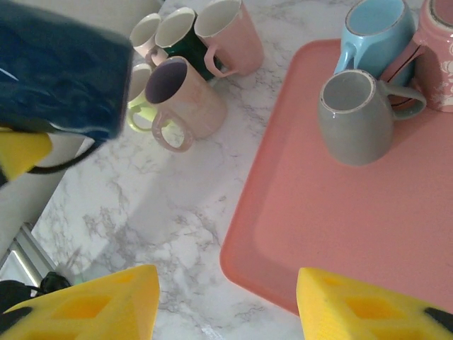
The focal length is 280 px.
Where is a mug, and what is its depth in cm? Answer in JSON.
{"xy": [64, 70], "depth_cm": 17.6}
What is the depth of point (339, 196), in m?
0.343
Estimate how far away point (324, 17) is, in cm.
45.8
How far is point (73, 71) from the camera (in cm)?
17.8
